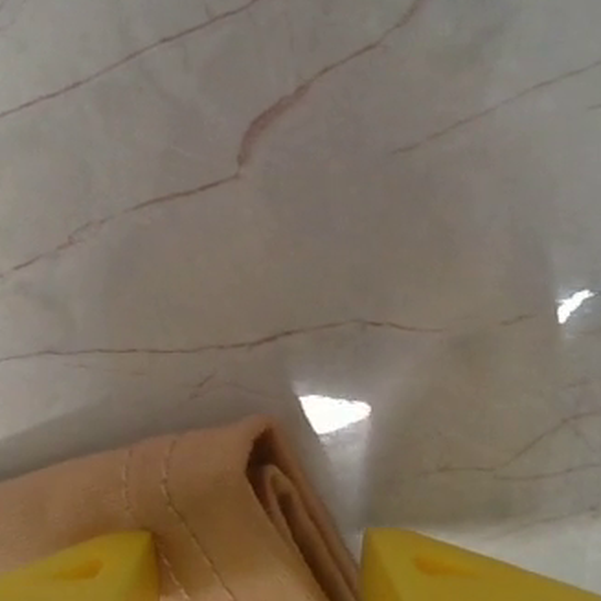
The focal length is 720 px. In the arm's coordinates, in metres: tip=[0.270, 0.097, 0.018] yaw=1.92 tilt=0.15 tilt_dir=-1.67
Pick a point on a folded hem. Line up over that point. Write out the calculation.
Folded hem: pixel (217, 532)
Spot straight below the gripper: (256, 567)
Error right in the picture ~ -0.004 m
Error up in the picture ~ 0.007 m
Picture right, in the arm's axes = (cos(yaw), sin(yaw)) = (cos(1.92), sin(1.92)) = (-0.342, 0.940)
Picture up, in the arm's axes = (-sin(yaw), cos(yaw)) = (-0.940, -0.342)
Move = error right * picture right + error up * picture up = -0.004 * (-0.342, 0.940) + 0.007 * (-0.940, -0.342) = (-0.005, -0.006) m
Target = tip + move = (0.270, 0.097) + (-0.005, -0.006) = (0.265, 0.091) m
Length of the move = sqrt((-0.005)**2 + (-0.006)**2) = 0.008 m
Lined up before the move (within 0.02 m)? 0.008 < 0.02, so yes
